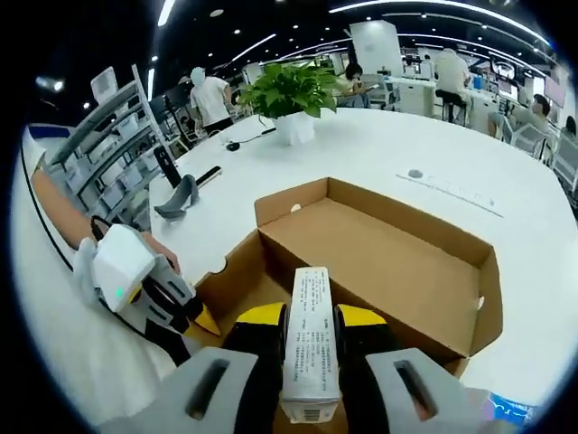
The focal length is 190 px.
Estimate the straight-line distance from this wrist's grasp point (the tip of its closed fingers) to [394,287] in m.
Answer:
0.091

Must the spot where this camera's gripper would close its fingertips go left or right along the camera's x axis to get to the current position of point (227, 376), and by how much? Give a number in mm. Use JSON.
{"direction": "left", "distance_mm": 36}

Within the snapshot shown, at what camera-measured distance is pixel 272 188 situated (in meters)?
0.499

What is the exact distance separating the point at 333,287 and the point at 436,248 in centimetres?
16.3

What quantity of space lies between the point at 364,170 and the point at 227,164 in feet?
1.857

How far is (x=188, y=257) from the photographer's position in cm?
38.9

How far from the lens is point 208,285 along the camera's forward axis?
226mm

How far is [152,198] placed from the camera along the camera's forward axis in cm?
79.5

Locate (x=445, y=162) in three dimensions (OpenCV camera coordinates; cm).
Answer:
(40.9, -16.5, 40.8)

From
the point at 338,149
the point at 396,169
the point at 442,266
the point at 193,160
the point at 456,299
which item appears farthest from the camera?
the point at 193,160

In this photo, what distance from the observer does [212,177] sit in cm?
66.7

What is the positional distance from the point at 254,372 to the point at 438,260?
24.0 centimetres

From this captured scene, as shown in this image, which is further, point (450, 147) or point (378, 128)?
point (378, 128)

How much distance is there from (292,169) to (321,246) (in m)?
0.376

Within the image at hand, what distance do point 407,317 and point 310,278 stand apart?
0.097 meters

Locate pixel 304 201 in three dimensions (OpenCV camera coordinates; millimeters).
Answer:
(6, -32, 312)

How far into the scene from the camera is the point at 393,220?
0.867ft

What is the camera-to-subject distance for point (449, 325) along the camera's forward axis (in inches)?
4.53

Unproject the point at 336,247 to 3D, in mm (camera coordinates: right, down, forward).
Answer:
(42, 32, 223)

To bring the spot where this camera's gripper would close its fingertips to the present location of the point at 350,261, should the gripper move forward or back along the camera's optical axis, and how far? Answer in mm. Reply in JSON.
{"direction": "forward", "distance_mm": 74}

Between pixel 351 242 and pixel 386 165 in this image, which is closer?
pixel 351 242

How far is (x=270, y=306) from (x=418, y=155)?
1.831 ft

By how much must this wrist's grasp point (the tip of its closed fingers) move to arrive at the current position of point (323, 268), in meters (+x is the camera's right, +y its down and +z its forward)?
(0.006, -0.019, 0.015)

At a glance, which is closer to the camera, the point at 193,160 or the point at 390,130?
the point at 390,130

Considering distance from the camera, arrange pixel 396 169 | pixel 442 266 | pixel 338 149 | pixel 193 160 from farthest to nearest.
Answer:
pixel 193 160 → pixel 338 149 → pixel 396 169 → pixel 442 266

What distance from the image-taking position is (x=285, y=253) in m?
0.231

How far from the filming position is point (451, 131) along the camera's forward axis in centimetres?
54.5
